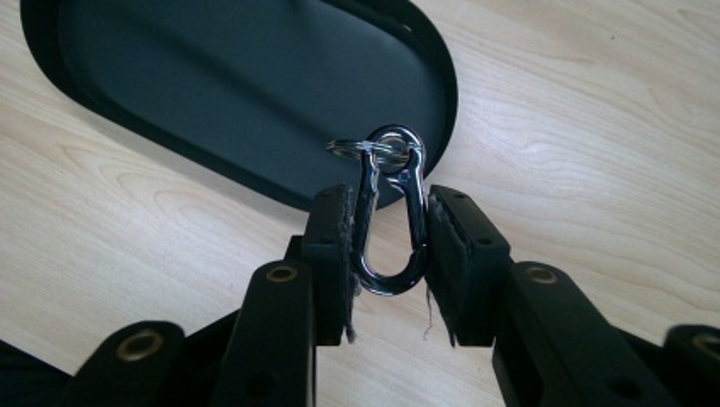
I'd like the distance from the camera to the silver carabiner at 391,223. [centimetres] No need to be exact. 26 cm or so.
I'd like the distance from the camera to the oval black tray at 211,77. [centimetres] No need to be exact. 27 cm or so.
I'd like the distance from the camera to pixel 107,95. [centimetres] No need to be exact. 27 cm or so.
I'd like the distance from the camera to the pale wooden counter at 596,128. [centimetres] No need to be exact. 26 cm or so.
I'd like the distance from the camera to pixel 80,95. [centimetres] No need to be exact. 25 cm or so.
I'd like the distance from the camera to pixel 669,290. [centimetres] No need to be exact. 26 cm or so.
